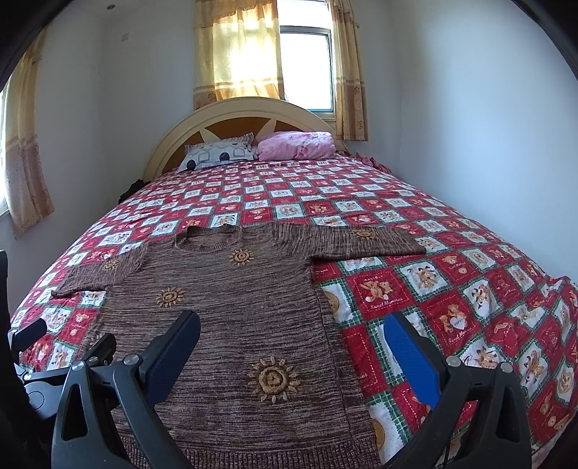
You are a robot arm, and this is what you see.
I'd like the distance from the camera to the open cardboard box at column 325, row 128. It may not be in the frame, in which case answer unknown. unknown
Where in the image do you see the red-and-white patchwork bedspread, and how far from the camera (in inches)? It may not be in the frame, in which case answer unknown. column 451, row 288, 11.6 inches
